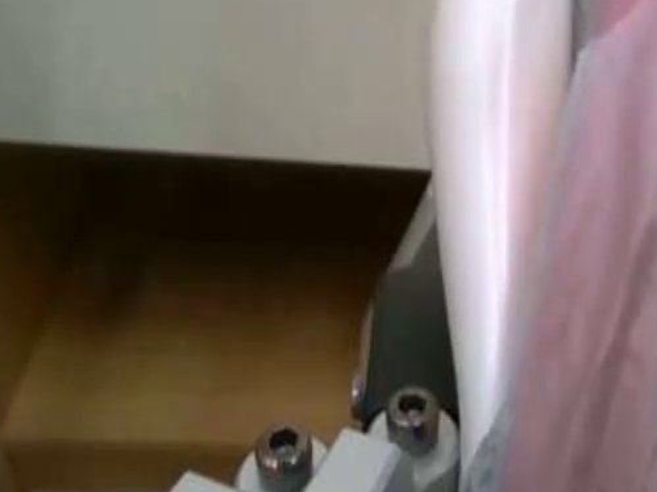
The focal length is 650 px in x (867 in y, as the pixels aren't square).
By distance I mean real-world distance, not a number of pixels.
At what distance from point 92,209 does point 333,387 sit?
11.41 inches

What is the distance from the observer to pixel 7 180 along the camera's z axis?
1.693 ft

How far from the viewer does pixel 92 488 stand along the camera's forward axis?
562 millimetres

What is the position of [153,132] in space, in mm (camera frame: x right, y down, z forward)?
(-98, -49, 381)

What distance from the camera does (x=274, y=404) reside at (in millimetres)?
550

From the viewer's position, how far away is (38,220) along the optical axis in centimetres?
56.7

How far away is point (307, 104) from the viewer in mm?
367

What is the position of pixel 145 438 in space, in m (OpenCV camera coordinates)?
(-0.143, 0.115, 0.532)

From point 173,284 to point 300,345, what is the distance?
0.438 feet

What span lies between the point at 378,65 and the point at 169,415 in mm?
305

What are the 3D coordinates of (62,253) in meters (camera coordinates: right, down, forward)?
(-0.239, 0.005, 0.619)

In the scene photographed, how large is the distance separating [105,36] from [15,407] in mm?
294

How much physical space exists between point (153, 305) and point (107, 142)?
0.797ft

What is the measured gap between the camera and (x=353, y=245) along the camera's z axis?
0.67 metres

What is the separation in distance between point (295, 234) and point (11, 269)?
0.26 meters

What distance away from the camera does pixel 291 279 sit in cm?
63.8

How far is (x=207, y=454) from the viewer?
1.745ft

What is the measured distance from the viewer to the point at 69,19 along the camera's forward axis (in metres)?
0.35
